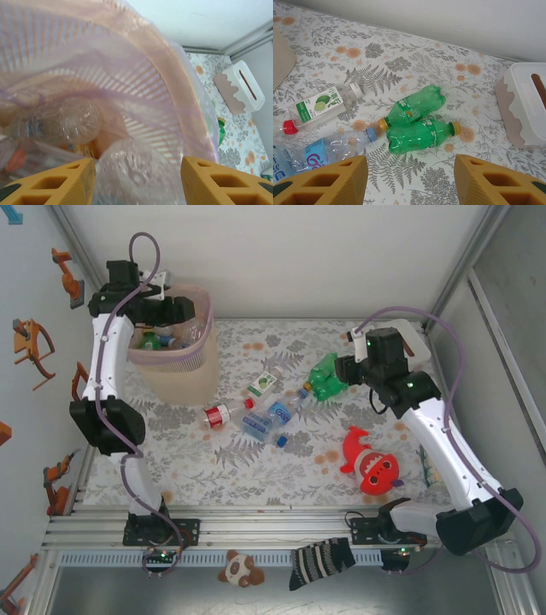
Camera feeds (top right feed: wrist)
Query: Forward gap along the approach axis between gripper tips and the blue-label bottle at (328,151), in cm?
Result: 17.9
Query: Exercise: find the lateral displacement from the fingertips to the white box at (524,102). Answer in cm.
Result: 24.0 right
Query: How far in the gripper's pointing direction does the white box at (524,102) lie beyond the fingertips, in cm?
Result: 24.4
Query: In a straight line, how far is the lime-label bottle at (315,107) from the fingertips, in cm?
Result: 34.9
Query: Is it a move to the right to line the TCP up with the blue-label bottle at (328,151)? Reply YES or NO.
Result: NO
